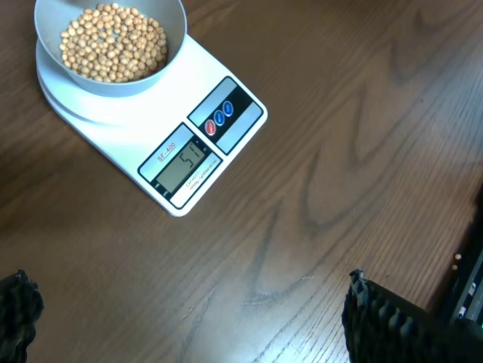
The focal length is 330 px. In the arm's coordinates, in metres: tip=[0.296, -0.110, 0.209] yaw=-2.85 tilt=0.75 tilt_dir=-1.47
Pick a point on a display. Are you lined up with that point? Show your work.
Display: pixel (183, 167)
Going straight down, the gripper lands at: (153, 281)
Error right in the picture ≈ 0.023 m
Error up in the picture ≈ 0.104 m
Picture right, in the arm's axes = (cos(yaw), sin(yaw)) = (cos(-2.85), sin(-2.85)) = (-0.958, -0.287)
Picture up, in the arm's axes = (-sin(yaw), cos(yaw)) = (0.287, -0.958)
Move = error right × picture right + error up × picture up = 0.023 × (-0.958, -0.287) + 0.104 × (0.287, -0.958) = (0.008, -0.106) m
Target = tip + move = (0.296, -0.110) + (0.008, -0.106) = (0.304, -0.216) m
Length of the move = √(0.008² + (-0.106)²) = 0.106 m
Lined up (within 0.02 m)? 0.106 ≥ 0.02, so no
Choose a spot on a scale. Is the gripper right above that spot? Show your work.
Scale: pixel (130, 136)
Going straight down, the gripper lands at: (153, 281)
Error right in the picture ≈ -0.028 m
Error up in the picture ≈ 0.129 m
Picture right, in the arm's axes = (cos(yaw), sin(yaw)) = (cos(-2.85), sin(-2.85)) = (-0.958, -0.287)
Picture up, in the arm's axes = (-sin(yaw), cos(yaw)) = (0.287, -0.958)
Move = error right × picture right + error up × picture up = -0.028 × (-0.958, -0.287) + 0.129 × (0.287, -0.958) = (0.064, -0.116) m
Target = tip + move = (0.296, -0.110) + (0.064, -0.116) = (0.360, -0.226) m
Length of the move = √(0.064² + (-0.116)²) = 0.132 m
Lined up (within 0.02 m)? 0.132 ≥ 0.02, so no
